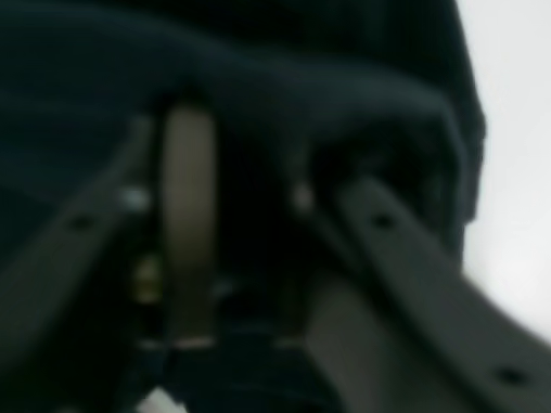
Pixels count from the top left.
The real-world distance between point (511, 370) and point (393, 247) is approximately 23mm.
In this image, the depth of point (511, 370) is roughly 61mm.
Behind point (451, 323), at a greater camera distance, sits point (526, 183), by 108mm.
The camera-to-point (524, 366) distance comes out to 62mm.
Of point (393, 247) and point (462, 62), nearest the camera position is point (393, 247).
